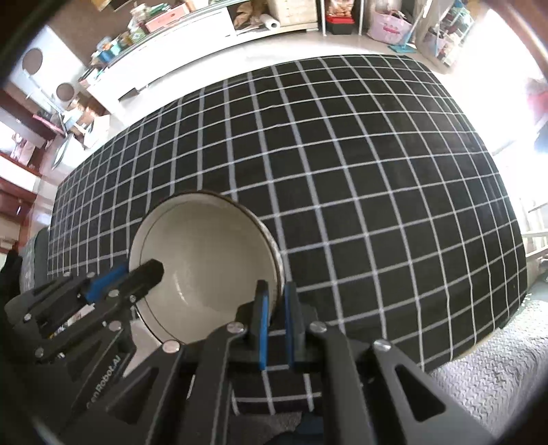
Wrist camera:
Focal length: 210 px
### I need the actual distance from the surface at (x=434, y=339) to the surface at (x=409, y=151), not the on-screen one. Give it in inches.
10.3 in.

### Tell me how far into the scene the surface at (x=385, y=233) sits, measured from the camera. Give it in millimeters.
224 mm.

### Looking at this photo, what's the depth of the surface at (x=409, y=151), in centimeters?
24.1 cm.

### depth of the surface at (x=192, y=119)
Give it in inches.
12.4 in.

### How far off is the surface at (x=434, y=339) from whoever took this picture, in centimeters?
18.2 cm.

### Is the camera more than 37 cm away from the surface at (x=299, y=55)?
Yep.

